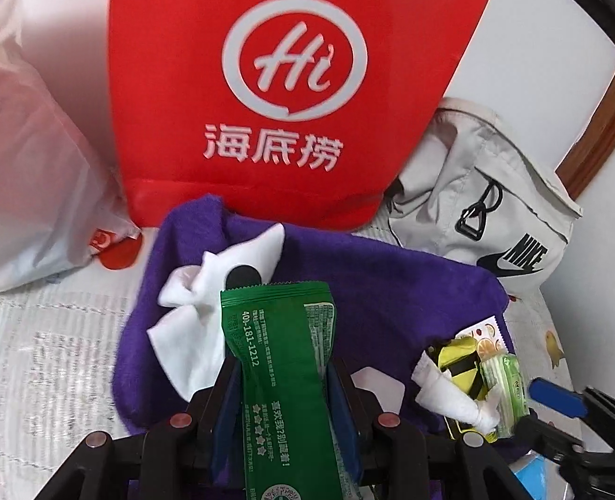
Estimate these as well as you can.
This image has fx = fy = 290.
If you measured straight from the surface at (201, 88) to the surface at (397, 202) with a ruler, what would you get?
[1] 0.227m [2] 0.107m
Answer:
1
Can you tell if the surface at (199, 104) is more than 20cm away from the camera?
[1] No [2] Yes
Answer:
1
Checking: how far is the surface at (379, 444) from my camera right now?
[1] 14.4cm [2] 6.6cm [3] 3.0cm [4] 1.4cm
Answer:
2
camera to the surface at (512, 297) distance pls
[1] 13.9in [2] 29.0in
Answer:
1
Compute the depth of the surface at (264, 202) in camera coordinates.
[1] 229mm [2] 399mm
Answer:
1
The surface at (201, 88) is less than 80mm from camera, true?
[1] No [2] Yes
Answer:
1
